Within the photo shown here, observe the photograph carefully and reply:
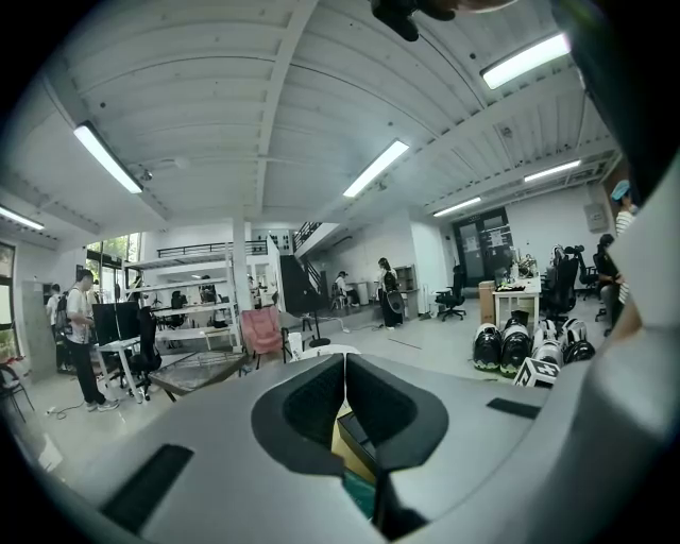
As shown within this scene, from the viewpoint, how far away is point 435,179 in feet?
8.666

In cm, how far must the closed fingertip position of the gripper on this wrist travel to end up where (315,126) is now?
216.9

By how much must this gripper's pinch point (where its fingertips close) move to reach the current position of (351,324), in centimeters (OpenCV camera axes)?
(17.9, 117.0, 365.8)

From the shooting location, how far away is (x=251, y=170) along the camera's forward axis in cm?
191.1

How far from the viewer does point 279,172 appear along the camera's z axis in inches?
82.66

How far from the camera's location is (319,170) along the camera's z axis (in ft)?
7.277

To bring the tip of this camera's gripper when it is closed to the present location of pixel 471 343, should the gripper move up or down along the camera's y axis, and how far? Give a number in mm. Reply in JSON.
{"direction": "down", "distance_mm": 990}

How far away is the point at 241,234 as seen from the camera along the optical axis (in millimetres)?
2786

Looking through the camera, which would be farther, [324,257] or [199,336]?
[324,257]

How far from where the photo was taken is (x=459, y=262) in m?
4.734

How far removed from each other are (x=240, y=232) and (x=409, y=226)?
149.19 inches

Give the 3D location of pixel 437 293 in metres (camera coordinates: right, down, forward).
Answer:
(2.277, 0.483, 3.574)

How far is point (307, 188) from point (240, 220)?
4.818 ft

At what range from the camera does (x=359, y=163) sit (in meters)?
2.152

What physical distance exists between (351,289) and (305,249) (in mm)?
2363

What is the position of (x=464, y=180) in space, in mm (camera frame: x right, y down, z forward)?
(2538, -1968, 2611)

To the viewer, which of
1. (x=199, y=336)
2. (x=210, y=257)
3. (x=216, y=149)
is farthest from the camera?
(x=210, y=257)

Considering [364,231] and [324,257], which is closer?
[364,231]

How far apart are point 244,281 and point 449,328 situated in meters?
3.977

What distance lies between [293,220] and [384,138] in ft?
7.968

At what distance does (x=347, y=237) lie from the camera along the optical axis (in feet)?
17.360

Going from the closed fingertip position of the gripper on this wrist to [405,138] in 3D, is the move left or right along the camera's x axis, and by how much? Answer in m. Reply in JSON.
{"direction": "right", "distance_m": 0.806}

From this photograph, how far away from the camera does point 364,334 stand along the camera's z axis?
3.286 metres

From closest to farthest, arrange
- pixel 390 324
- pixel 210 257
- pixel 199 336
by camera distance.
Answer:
pixel 199 336 < pixel 210 257 < pixel 390 324

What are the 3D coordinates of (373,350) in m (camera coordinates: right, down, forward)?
(0.495, 1.258, 2.483)

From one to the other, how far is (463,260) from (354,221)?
12.729 ft

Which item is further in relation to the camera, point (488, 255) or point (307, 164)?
point (488, 255)
